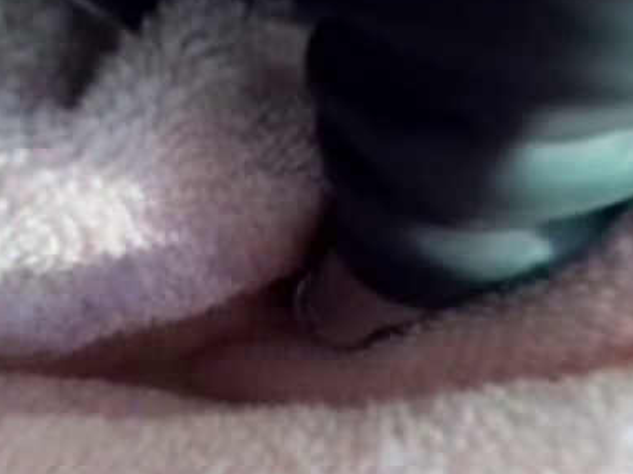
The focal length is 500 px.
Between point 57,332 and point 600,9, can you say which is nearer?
point 600,9

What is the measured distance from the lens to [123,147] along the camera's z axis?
60 mm

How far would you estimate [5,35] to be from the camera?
6.2 cm

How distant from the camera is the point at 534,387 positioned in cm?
6.5

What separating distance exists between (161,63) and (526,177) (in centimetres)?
4.3

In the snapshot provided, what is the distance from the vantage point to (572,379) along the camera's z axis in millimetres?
65

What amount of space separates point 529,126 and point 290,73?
2.8 centimetres

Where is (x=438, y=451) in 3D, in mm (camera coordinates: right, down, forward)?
(14, 25, 60)

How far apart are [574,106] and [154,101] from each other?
0.146ft

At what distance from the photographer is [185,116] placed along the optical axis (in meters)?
0.06

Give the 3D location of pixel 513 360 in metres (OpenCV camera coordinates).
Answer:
(0.024, 0.015, 0.066)

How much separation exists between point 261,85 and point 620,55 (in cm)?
3.6

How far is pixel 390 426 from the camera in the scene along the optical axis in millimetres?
63

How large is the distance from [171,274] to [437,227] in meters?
0.03

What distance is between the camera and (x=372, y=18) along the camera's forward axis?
0.05 metres

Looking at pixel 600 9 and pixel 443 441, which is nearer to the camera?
pixel 600 9

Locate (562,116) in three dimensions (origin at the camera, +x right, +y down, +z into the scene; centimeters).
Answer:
(2.2, -1.1, 4.9)

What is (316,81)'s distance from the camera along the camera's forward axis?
0.06m

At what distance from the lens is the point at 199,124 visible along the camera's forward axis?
0.201ft
